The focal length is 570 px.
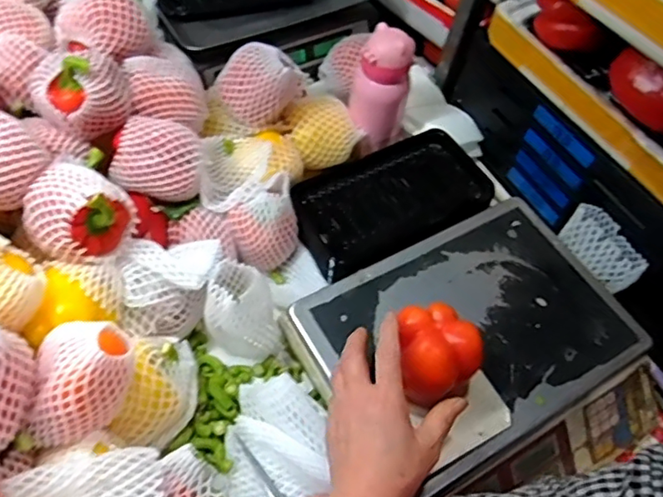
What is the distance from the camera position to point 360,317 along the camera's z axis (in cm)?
59.7

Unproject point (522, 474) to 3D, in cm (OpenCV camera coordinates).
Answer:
(19.1, 22.7, 57.9)

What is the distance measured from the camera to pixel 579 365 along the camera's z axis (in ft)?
1.969

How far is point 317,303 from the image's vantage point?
1.987ft

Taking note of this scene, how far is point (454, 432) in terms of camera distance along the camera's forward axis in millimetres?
547

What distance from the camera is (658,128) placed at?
63.8 centimetres

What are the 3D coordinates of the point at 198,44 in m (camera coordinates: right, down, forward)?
(-0.187, -0.287, 0.800)

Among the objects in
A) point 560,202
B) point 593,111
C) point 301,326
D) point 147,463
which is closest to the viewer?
point 147,463

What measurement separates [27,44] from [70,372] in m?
0.415

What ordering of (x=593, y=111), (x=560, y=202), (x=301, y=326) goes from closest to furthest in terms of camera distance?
(x=301, y=326) < (x=593, y=111) < (x=560, y=202)

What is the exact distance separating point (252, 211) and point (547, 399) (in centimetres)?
37.5

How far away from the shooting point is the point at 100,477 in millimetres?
469

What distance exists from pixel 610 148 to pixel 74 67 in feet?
1.951

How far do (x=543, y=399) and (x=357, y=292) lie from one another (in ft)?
0.704

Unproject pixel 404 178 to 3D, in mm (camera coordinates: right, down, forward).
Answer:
(95, -91, 751)

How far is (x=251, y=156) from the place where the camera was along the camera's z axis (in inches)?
28.41

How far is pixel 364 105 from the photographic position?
0.769 meters

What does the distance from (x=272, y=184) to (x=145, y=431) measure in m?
0.309

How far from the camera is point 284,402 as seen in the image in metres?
0.573

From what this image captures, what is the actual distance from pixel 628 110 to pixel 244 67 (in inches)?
17.73

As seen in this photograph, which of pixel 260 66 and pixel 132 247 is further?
pixel 260 66

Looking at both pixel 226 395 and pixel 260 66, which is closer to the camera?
pixel 226 395

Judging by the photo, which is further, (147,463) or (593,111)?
(593,111)
